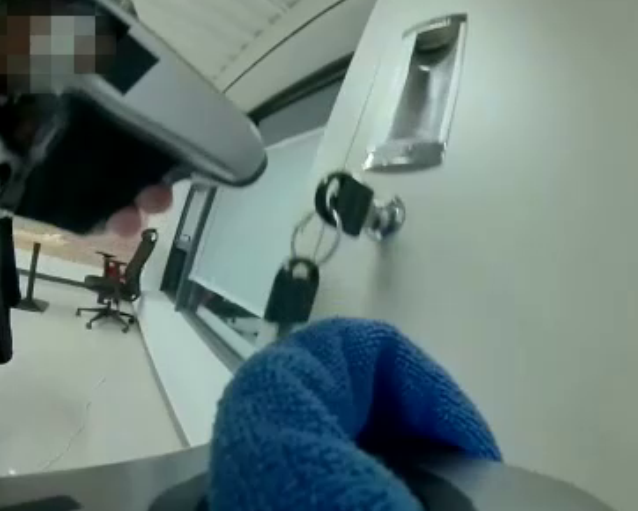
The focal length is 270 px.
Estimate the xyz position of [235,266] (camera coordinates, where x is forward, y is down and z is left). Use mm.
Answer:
(2015, 81, 649)

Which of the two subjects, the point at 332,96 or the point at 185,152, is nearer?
the point at 185,152

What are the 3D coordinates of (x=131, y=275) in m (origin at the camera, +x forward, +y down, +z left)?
(2.734, 0.186, 2.188)

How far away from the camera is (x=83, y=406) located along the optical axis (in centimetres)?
133.0

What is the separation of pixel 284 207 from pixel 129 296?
2411 millimetres

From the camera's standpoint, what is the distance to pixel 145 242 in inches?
111.48

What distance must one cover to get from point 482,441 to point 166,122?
159mm

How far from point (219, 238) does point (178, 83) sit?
247.7cm

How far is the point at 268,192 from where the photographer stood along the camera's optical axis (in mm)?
1955

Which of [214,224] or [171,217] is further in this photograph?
[171,217]

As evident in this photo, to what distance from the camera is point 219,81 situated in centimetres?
255.1

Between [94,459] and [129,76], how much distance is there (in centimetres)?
195.7

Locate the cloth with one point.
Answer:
[321, 503]

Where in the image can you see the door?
(598,210)

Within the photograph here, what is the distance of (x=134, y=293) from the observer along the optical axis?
110.98 inches

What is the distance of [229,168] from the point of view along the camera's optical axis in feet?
0.354

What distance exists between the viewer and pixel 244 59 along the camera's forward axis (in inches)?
83.73

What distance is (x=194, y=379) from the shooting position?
1.659 metres

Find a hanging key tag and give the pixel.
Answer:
[293, 289]

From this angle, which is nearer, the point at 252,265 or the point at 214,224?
the point at 252,265
